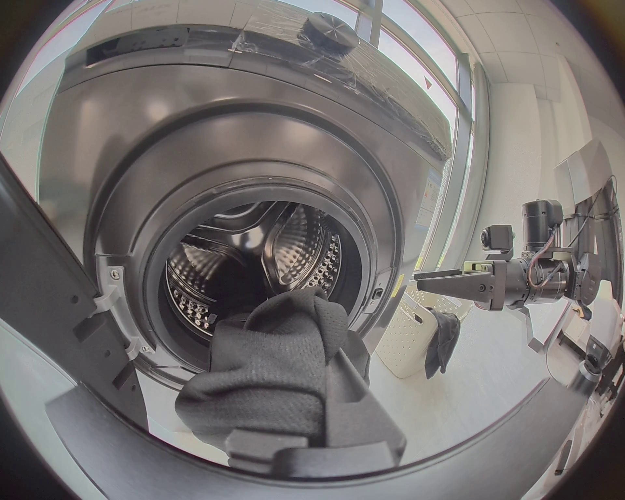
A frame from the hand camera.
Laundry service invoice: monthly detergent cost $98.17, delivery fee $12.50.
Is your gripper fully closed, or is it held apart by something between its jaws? It isn't fully closed, as dark cloth is held between its jaws.
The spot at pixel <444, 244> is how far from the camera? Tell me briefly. Around 1.616 m.
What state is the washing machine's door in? Wide open
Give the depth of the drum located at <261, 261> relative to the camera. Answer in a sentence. It's 0.482 m away.
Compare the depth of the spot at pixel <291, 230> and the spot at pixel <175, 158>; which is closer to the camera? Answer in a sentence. That's the spot at pixel <175, 158>.
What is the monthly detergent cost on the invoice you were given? The monthly detergent cost is $98.17.
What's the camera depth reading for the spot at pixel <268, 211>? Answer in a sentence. It's 0.436 m away.
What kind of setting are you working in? I'm in a bright indoor room with large windows and pale walls.
